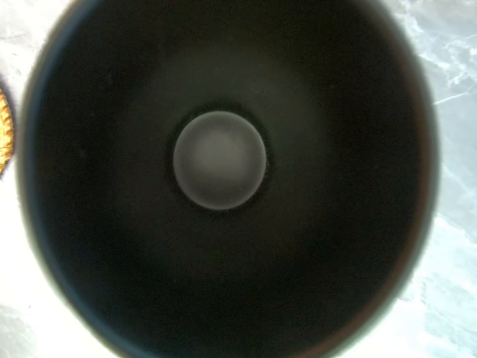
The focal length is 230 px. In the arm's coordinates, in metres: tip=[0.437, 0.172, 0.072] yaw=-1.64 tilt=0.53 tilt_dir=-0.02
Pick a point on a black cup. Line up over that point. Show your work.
Black cup: at (219, 161)
Spot straight below the gripper: (211, 251)
Gap right in the image ≈ 0.005 m
Gap up in the image ≈ 0.056 m
Image right, in the arm's axes = (cos(yaw), sin(yaw)) = (cos(-1.64), sin(-1.64)) = (-0.069, -0.998)
Image up, in the arm's axes = (-sin(yaw), cos(yaw)) = (0.998, -0.069)
Move = gap right × image right + gap up × image up = 0.005 × (-0.069, -0.998) + 0.056 × (0.998, -0.069) = (0.056, -0.009) m
Target = tip + move = (0.437, 0.172) + (0.056, -0.009) = (0.493, 0.163) m
Length of the move = √(0.056² + (-0.009)²) = 0.057 m
Lined up before the move (within 0.02 m)? 0.057 ≥ 0.02, so no
